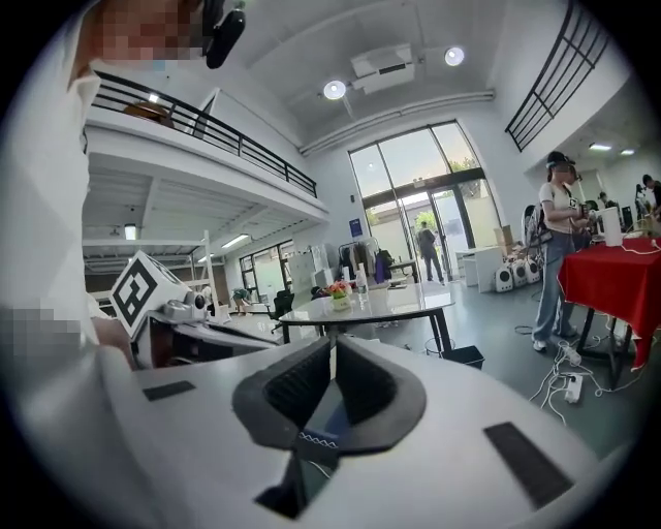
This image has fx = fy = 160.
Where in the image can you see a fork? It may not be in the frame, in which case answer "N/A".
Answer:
N/A
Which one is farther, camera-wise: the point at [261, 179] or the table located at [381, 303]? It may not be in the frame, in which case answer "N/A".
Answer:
point at [261, 179]
